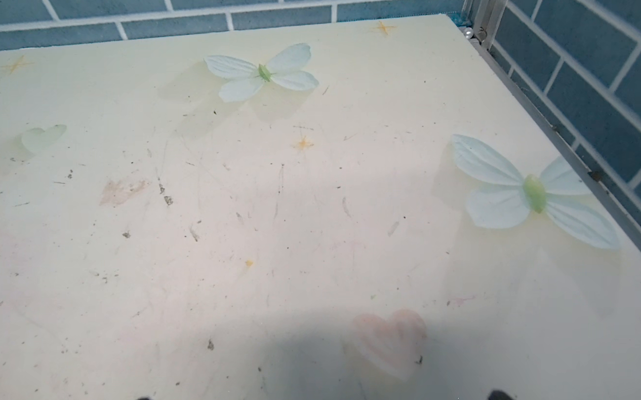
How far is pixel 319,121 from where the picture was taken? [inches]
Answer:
10.6
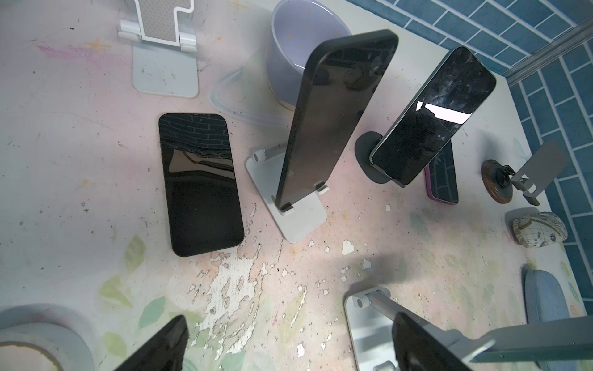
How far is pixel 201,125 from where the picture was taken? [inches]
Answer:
9.6
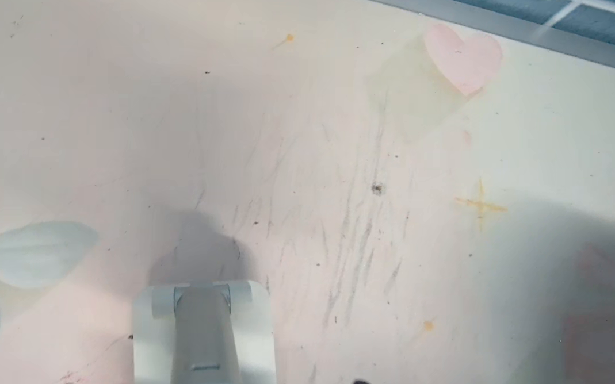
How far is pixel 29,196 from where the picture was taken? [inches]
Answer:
7.3
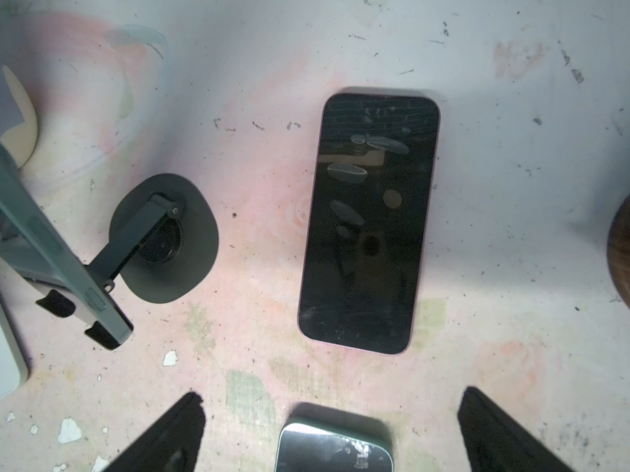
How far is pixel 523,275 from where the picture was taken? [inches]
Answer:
6.2
